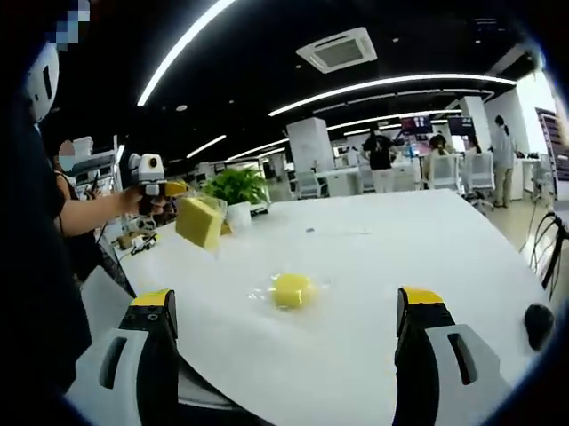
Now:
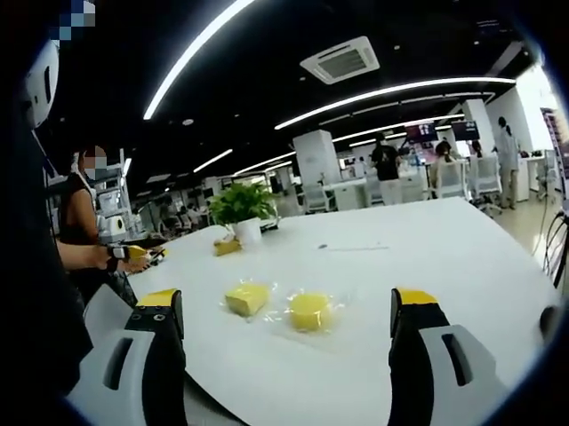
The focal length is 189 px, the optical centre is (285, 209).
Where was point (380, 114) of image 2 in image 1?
[376, 105]
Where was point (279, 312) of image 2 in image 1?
[263, 291]
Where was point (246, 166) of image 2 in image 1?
[240, 152]
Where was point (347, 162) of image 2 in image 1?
[340, 151]
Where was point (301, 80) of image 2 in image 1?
[297, 68]
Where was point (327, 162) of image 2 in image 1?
[321, 150]
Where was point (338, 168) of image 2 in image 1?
[331, 156]
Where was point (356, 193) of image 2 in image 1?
[348, 181]
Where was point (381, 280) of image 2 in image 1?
[368, 266]
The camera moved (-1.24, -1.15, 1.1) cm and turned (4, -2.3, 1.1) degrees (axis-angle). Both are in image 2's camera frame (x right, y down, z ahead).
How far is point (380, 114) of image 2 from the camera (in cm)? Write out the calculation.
Same point in image 1: (376, 105)
Lens distortion: too large to triangulate
Depth by eye ≈ 486.3 cm
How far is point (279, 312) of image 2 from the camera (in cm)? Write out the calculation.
Same point in image 1: (263, 291)
Lens distortion: too large to triangulate
Depth by eye ≈ 35.9 cm
